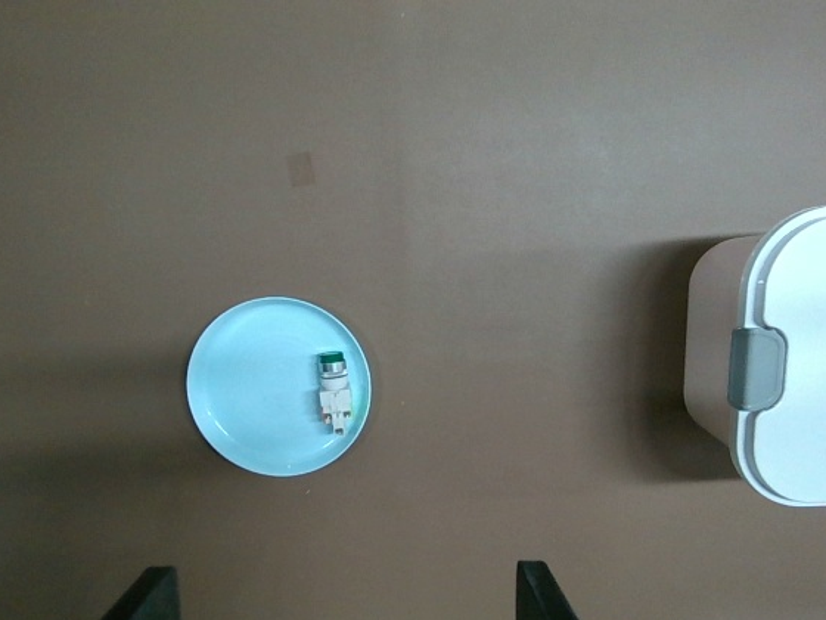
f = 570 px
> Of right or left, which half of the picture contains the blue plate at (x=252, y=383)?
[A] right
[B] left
[B]
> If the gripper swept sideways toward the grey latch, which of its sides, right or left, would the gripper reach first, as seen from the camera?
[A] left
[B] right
[A]
